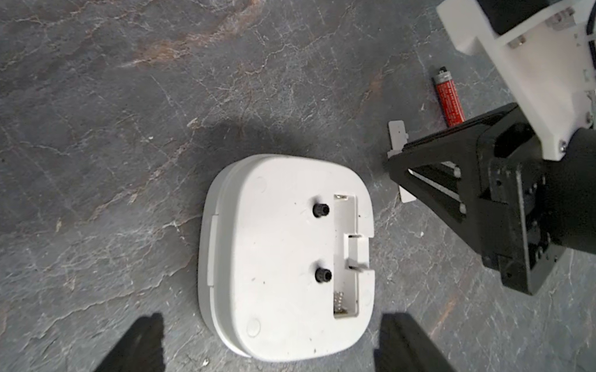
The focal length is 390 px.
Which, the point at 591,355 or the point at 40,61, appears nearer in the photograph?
the point at 40,61

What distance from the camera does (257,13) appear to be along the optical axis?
0.772 ft

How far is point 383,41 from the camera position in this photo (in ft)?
0.997

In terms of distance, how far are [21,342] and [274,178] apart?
4.85 inches

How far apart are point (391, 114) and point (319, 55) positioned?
0.076 metres

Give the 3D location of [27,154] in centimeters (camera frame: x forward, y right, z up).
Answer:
(16.2, -11.9, 1.3)

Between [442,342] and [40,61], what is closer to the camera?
[40,61]

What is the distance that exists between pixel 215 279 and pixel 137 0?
139 millimetres

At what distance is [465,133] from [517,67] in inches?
1.97

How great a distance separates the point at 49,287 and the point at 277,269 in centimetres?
10.0

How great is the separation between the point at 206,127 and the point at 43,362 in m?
0.122

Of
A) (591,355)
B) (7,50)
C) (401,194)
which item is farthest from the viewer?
(591,355)

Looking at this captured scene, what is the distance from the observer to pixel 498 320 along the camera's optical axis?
365mm

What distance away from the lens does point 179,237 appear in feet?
0.665

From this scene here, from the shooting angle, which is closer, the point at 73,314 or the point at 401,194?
the point at 73,314

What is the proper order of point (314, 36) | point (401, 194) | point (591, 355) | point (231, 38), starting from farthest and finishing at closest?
point (591, 355) → point (401, 194) → point (314, 36) → point (231, 38)

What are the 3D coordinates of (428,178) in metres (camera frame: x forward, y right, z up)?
(0.272, 0.085, 0.007)

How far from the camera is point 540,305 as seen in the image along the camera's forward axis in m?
0.409

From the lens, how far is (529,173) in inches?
8.05

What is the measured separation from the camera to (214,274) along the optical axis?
190 millimetres

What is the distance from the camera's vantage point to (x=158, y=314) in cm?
19.6

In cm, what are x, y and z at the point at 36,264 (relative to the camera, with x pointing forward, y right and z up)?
(16.5, -11.2, -3.0)

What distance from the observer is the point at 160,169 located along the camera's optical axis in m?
0.197
